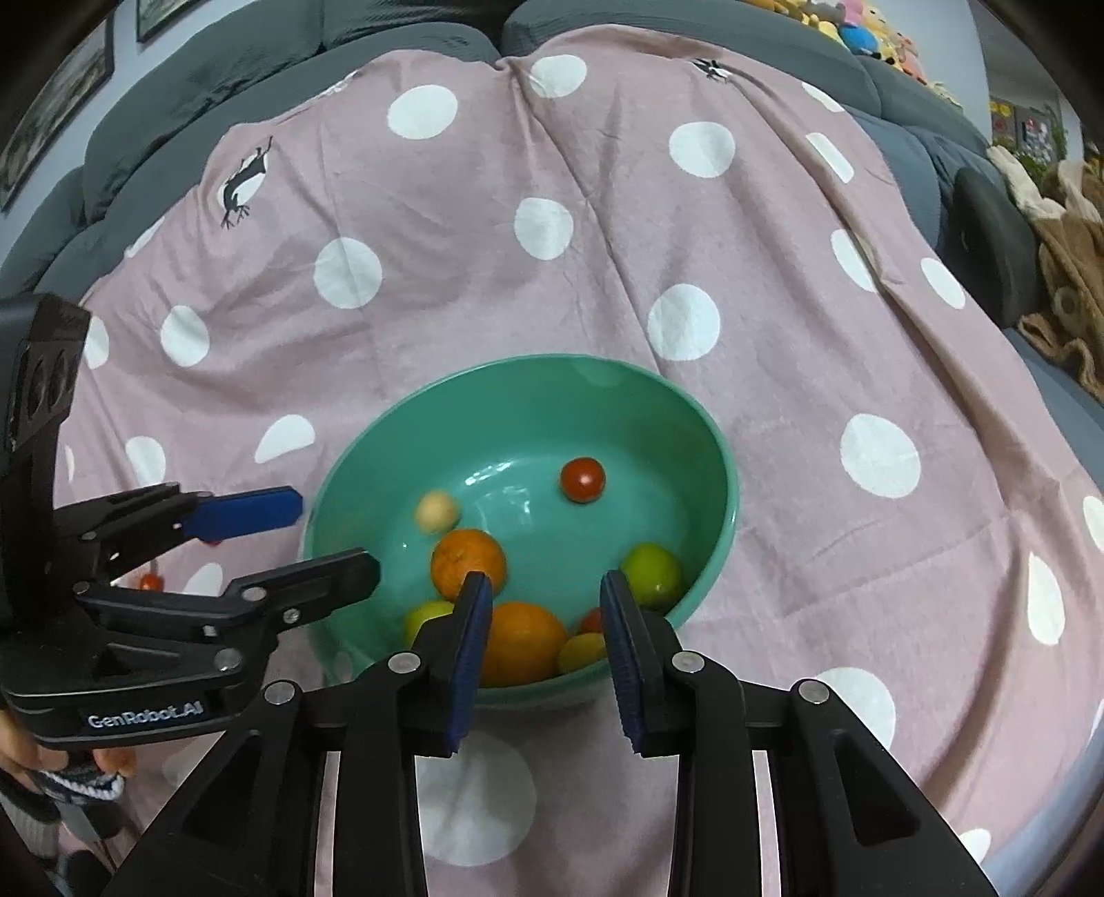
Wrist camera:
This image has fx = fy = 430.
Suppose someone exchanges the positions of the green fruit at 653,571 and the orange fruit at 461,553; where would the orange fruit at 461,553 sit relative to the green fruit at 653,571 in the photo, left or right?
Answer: right
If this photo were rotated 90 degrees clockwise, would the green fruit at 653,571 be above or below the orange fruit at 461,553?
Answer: below
